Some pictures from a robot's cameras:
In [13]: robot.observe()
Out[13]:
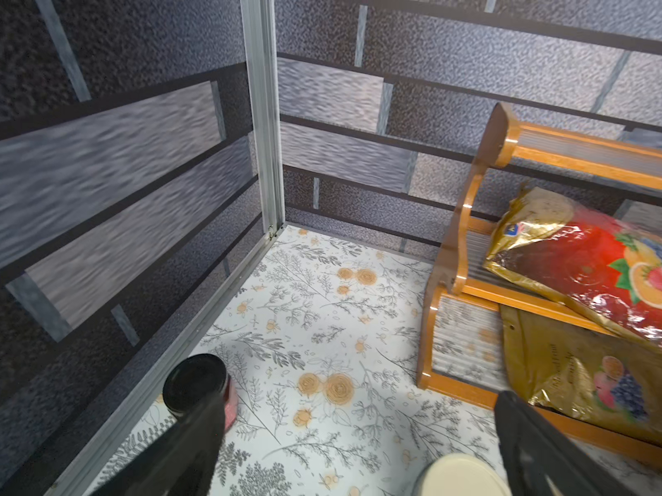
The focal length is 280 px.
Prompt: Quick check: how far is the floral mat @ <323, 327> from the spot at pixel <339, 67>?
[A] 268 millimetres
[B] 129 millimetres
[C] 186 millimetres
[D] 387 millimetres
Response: [D] 387 millimetres

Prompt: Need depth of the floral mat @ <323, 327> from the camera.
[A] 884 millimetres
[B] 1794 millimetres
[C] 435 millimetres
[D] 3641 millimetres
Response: [C] 435 millimetres

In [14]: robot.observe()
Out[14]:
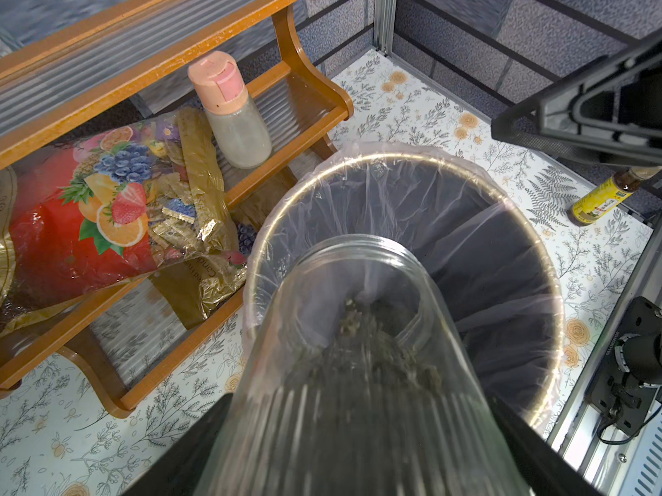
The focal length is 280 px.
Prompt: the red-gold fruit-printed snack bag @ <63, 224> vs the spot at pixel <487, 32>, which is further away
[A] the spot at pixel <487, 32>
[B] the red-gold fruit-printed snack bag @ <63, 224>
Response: [A] the spot at pixel <487, 32>

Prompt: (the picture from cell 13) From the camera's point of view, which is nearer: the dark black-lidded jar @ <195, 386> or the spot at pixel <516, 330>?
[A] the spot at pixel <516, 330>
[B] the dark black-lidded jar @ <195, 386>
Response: [B] the dark black-lidded jar @ <195, 386>

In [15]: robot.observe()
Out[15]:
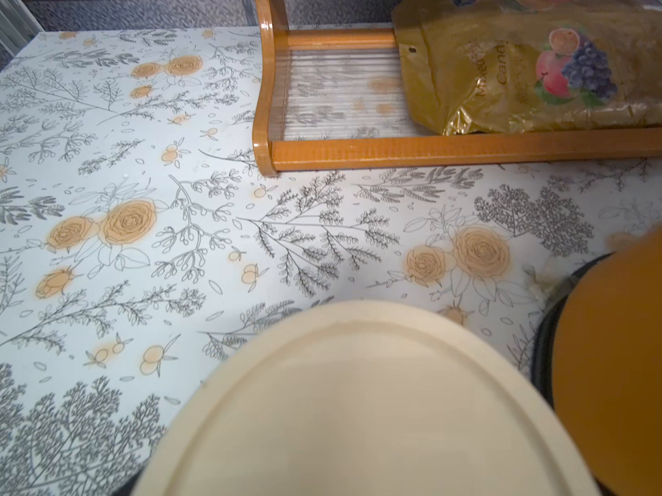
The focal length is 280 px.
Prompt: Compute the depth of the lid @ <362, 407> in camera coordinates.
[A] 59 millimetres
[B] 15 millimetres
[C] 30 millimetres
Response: [A] 59 millimetres

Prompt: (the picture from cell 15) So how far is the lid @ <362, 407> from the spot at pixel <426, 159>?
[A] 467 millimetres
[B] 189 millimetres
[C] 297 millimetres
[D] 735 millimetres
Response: [B] 189 millimetres

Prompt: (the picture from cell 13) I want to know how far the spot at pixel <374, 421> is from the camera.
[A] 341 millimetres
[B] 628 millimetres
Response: [A] 341 millimetres

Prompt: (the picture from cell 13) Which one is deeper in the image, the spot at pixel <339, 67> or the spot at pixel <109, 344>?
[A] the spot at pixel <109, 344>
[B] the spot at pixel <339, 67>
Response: [B] the spot at pixel <339, 67>

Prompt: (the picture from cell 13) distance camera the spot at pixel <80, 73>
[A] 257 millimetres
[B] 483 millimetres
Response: [A] 257 millimetres

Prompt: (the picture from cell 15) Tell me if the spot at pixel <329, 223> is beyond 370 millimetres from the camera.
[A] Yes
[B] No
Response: [B] No

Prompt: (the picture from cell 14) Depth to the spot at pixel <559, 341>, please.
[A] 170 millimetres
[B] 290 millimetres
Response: [A] 170 millimetres

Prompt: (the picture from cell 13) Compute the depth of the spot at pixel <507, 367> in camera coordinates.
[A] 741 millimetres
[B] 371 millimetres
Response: [B] 371 millimetres

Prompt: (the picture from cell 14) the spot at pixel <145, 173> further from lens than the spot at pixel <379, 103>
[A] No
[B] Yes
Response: [A] No

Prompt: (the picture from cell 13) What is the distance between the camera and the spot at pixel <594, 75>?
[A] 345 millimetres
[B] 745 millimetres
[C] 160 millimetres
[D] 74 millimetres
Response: [A] 345 millimetres

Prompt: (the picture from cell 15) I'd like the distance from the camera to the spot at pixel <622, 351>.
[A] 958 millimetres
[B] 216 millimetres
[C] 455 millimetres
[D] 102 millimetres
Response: [D] 102 millimetres

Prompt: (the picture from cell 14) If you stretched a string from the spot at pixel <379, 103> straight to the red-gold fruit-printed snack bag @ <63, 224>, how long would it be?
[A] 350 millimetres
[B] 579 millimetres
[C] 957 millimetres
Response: [B] 579 millimetres

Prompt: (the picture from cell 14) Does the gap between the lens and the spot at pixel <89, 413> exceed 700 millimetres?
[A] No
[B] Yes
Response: [A] No

